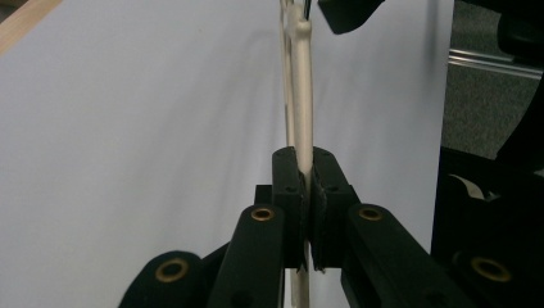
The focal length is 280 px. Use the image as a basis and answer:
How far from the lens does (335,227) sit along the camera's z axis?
80mm

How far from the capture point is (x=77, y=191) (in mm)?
241

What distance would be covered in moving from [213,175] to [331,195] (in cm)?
17.3

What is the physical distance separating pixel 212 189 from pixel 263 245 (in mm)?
178

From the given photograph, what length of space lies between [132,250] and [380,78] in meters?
0.267

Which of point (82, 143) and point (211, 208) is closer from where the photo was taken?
point (211, 208)

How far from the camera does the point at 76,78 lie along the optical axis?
30.7 cm

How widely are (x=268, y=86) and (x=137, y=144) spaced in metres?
0.137

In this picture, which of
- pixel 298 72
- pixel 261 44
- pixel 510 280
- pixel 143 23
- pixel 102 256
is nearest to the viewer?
pixel 510 280

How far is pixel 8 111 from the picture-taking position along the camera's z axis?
0.292 metres

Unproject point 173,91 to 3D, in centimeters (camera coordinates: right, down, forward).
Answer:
(-10.2, -6.4, 28.6)

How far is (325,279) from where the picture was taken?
0.633ft

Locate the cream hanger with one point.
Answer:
(302,96)

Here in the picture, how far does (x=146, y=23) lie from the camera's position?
0.343 metres

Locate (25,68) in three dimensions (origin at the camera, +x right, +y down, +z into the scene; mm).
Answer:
(-288, -99, 322)

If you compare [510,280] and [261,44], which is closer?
[510,280]

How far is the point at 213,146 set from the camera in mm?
251

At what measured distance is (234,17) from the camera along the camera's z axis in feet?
1.099
